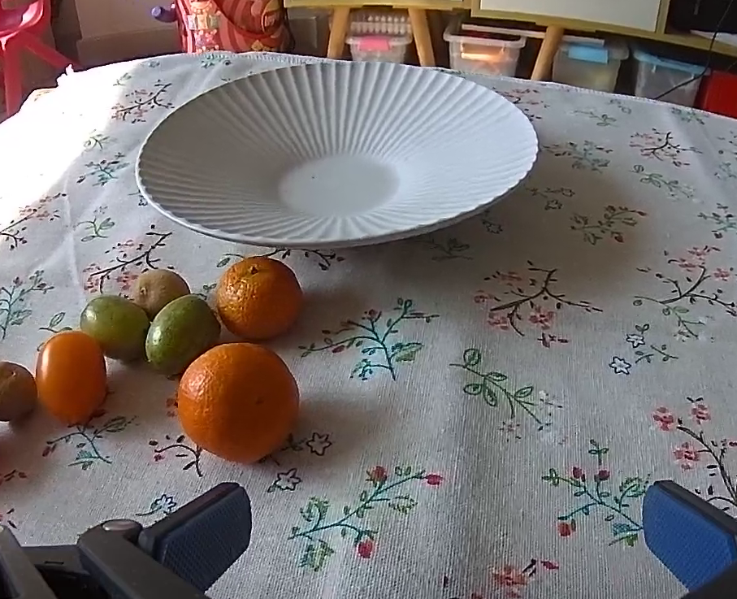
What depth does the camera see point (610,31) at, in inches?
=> 44.8 in.
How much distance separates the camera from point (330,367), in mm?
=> 243 mm.
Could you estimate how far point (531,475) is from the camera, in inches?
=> 7.8 in.
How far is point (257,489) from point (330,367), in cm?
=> 6.1 cm.
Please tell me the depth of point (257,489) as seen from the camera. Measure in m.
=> 0.203 m.
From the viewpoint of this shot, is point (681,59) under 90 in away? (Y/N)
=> Y.
